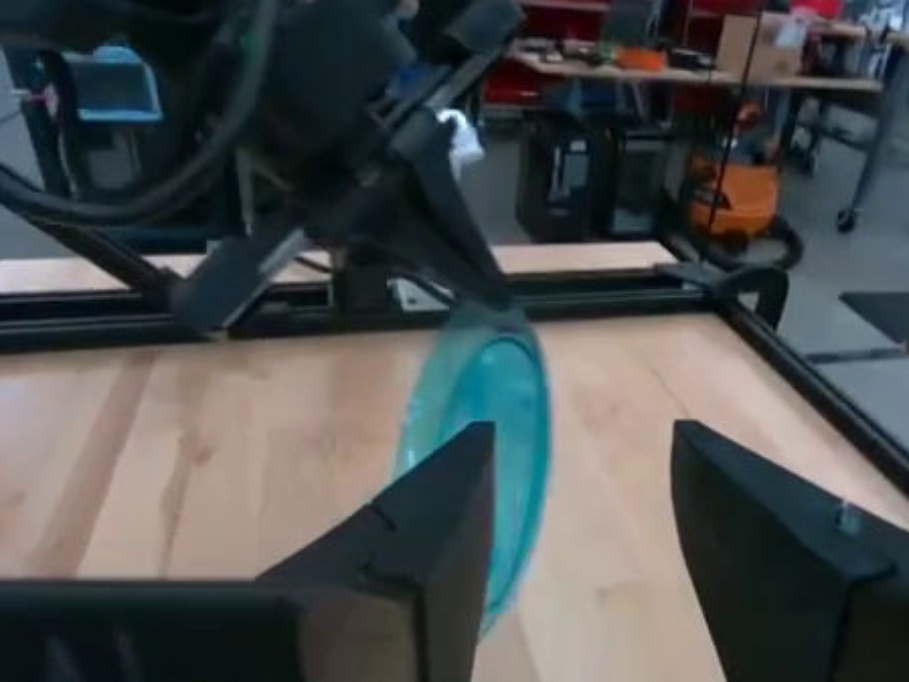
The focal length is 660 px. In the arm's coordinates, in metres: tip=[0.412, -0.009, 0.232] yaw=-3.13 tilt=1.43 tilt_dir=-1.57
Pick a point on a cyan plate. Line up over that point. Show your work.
Cyan plate: pixel (519, 415)
Going straight down, the gripper lands: below the picture
Gap right in the picture ~ -0.004 m
Gap up in the picture ~ 0.138 m
Picture right, in the arm's axes = (cos(yaw), sin(yaw)) = (cos(-3.13), sin(-3.13)) = (-1.000, -0.012)
Picture up, in the arm's axes = (-sin(yaw), cos(yaw)) = (0.012, -1.000)
Move = gap right * picture right + gap up * picture up = -0.004 * (-1.000, -0.012) + 0.138 * (0.012, -1.000) = (0.006, -0.138) m
Target = tip + move = (0.412, -0.009) + (0.006, -0.138) = (0.418, -0.147) m
Distance to move = sqrt(0.006**2 + (-0.138)**2) = 0.138 m
Lined up before moving (within 0.02 m)? 0.138 >= 0.02, so no
